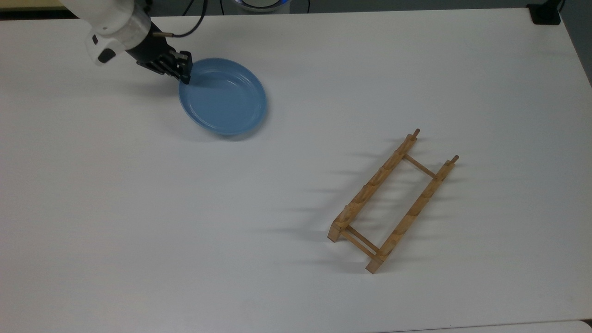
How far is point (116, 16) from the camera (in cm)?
68.6
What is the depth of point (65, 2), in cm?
63.6
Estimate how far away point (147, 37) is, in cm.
77.6
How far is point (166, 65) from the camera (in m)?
0.831
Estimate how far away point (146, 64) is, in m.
0.867
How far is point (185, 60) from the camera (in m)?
0.818
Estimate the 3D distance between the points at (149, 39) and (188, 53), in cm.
8.6
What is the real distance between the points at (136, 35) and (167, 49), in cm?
8.1
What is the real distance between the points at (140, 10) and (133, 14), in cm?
2.2
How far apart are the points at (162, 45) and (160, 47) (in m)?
0.005
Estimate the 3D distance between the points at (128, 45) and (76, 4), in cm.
11.1
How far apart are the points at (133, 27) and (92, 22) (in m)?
0.063
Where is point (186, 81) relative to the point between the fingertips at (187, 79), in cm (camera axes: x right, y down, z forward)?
0.3, 0.8, -1.8
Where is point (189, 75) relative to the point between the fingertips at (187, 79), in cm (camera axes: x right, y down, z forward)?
1.0, -0.5, -2.2
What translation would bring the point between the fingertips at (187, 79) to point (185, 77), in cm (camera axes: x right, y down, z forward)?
0.3, 0.1, -2.8
